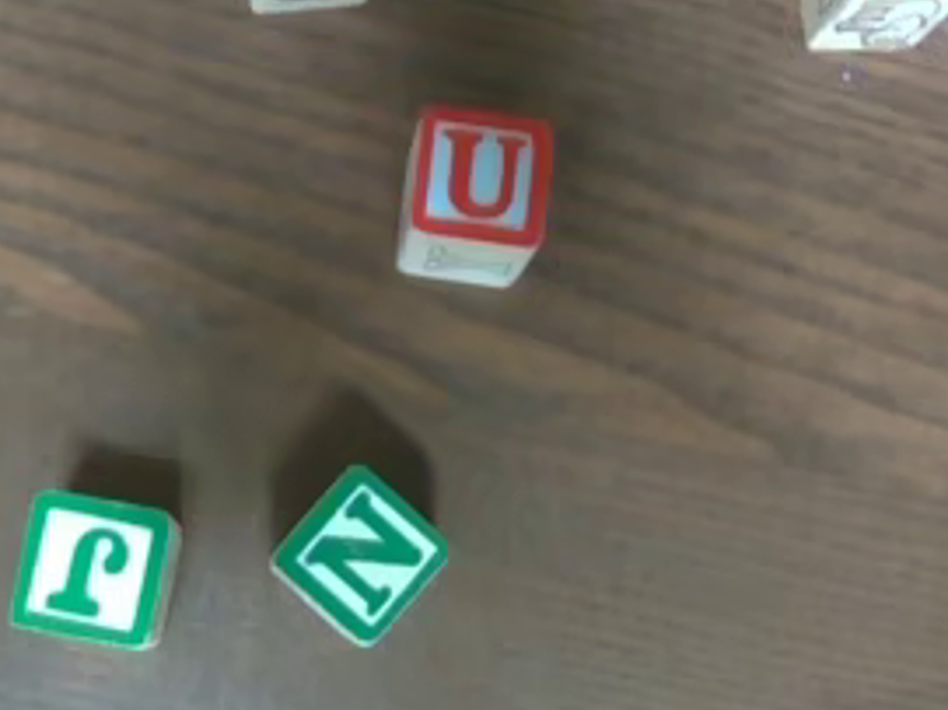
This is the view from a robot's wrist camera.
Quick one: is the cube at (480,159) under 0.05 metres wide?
yep
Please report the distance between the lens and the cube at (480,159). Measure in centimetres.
25.5
